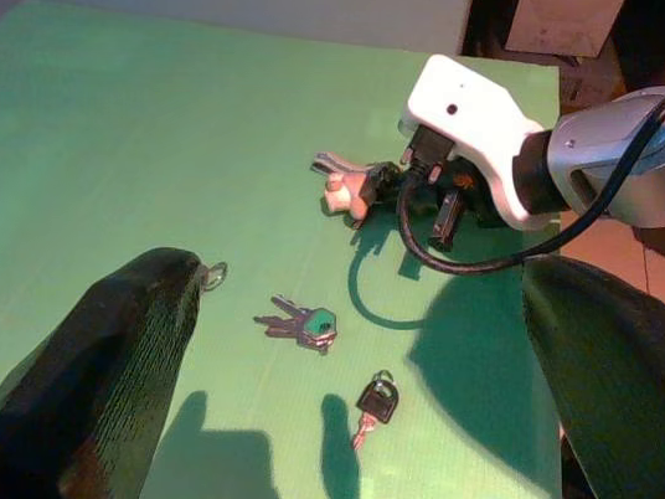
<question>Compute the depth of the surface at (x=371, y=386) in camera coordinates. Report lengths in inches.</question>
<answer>11.7 inches or so.</answer>
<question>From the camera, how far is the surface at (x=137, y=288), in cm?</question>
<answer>The camera is 7.7 centimeters from the surface at (x=137, y=288).</answer>
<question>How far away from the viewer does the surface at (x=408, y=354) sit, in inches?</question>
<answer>Somewhere near 12.3 inches.</answer>
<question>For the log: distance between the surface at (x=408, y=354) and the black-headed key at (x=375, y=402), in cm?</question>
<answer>It comes to 3.7 centimeters.</answer>
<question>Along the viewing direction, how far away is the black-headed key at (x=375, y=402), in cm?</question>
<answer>About 29.3 centimeters from the camera.</answer>
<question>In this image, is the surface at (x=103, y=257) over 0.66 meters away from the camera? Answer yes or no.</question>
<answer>No</answer>
